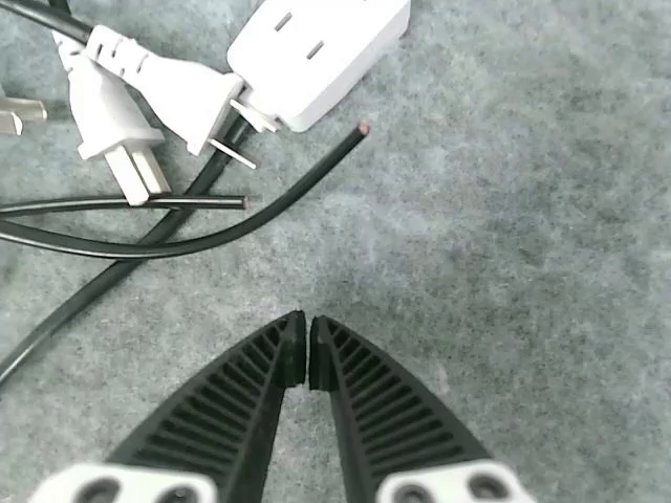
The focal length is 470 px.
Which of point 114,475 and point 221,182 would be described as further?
point 221,182

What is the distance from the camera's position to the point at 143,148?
0.460 feet

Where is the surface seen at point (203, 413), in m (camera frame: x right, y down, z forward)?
(-0.024, 0.032, 0.091)

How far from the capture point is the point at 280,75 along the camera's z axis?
13.1 centimetres

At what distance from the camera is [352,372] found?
0.343 feet

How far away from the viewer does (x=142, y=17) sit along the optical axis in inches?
5.91

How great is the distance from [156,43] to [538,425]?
0.162m

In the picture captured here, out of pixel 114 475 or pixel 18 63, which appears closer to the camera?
pixel 114 475

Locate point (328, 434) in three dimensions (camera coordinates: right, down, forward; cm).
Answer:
(0.0, 5.5, 13.8)

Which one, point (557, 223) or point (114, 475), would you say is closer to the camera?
point (114, 475)

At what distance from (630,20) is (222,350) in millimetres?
159

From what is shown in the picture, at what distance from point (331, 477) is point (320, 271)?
2.32 inches

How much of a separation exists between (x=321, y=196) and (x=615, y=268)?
3.50 inches

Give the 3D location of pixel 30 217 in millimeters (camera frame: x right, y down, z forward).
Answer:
(-91, -9, 146)

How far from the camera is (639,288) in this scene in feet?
0.456

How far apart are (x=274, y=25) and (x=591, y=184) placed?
0.103 m

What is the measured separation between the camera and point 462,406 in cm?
13.9

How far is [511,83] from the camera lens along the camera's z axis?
0.145m

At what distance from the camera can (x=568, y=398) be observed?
0.138 metres

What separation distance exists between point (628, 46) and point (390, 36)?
0.241 ft

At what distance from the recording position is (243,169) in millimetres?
145
